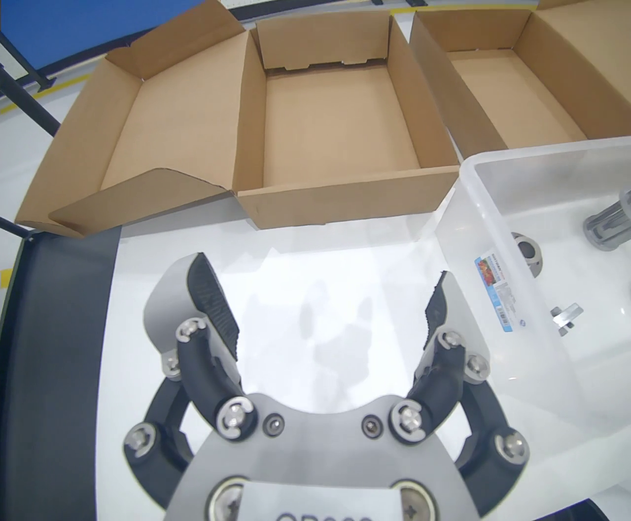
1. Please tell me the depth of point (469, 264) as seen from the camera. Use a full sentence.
Point (469, 264) sits 209 millimetres from the camera.
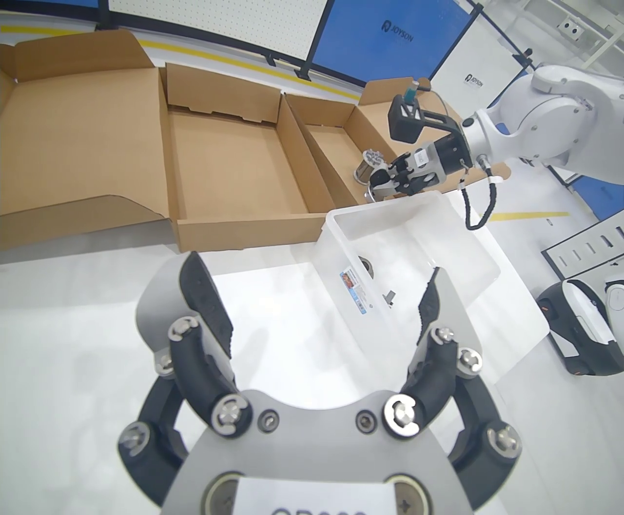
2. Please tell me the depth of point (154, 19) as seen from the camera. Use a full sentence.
Point (154, 19) sits 1188 millimetres from the camera.
